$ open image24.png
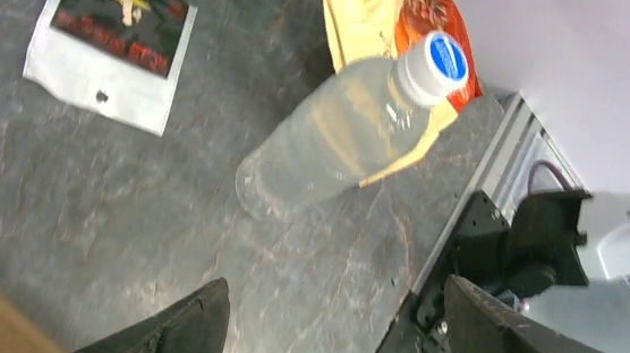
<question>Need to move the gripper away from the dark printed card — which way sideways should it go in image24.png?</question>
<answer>right</answer>
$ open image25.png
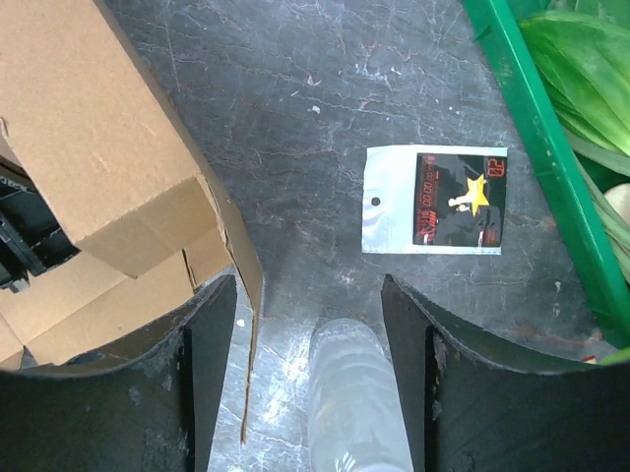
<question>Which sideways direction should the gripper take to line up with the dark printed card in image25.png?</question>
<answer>right</answer>
